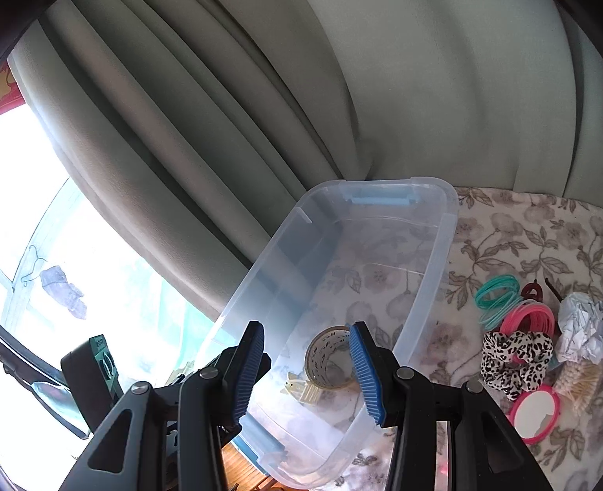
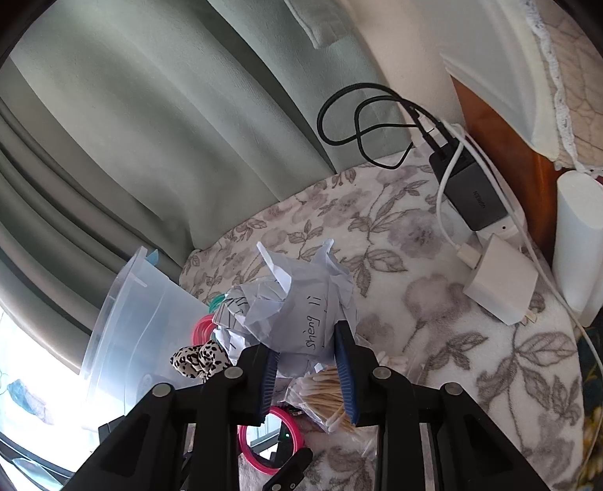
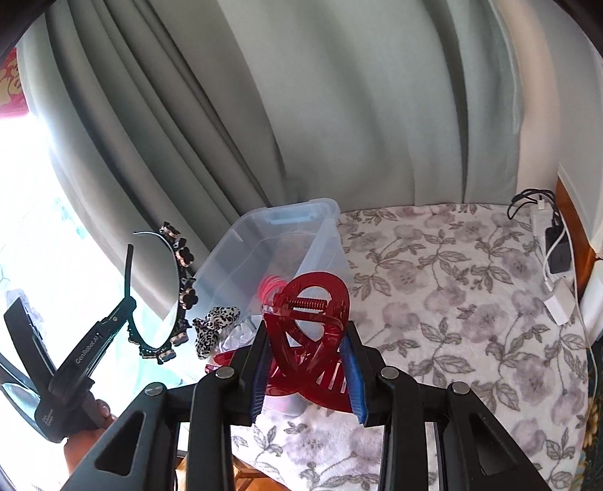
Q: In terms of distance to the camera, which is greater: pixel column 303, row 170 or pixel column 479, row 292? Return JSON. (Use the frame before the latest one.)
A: {"answer": "pixel column 303, row 170"}
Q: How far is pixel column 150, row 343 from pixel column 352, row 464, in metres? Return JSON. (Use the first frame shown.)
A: {"answer_m": 1.231}
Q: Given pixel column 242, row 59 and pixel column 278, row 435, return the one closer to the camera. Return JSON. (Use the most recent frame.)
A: {"answer": "pixel column 278, row 435"}
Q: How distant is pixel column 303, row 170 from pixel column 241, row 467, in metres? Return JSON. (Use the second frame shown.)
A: {"answer_m": 0.410}
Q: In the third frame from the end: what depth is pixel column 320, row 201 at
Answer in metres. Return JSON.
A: {"answer_m": 0.331}
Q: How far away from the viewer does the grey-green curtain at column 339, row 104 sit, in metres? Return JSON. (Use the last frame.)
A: {"answer_m": 0.370}
